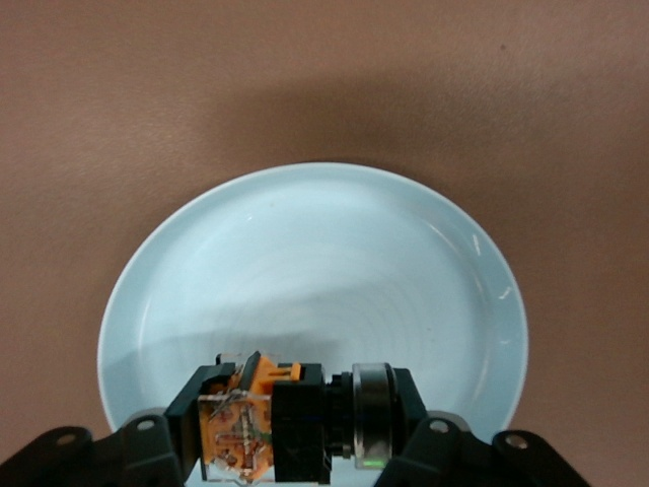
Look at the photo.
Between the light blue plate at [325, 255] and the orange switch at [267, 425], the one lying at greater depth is the light blue plate.
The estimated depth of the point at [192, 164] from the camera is 15.9 cm.
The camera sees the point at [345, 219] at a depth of 16.1 cm.
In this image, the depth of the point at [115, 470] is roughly 10.2 cm.
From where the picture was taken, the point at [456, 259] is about 16.9 cm away.
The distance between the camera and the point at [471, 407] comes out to 19.1 cm.
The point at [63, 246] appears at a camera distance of 16.3 cm.
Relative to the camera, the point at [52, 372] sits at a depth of 17.8 cm.
